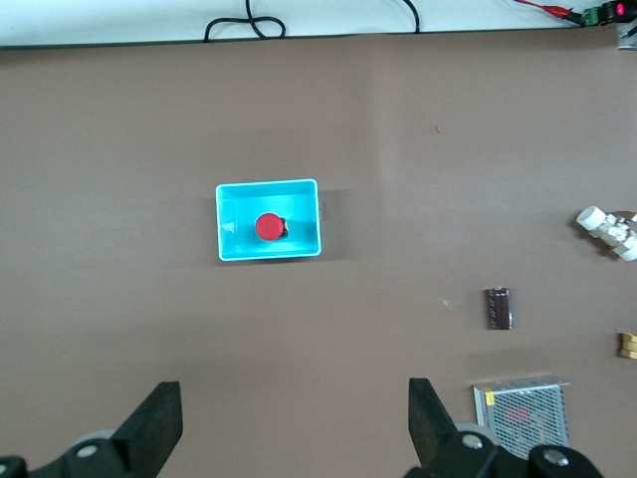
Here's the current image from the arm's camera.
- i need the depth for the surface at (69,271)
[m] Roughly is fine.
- 0.62 m
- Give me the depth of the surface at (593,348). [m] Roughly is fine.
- 0.60 m
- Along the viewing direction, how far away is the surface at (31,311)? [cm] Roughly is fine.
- 62 cm
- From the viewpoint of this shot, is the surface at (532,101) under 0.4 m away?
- no
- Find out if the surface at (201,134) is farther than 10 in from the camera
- yes
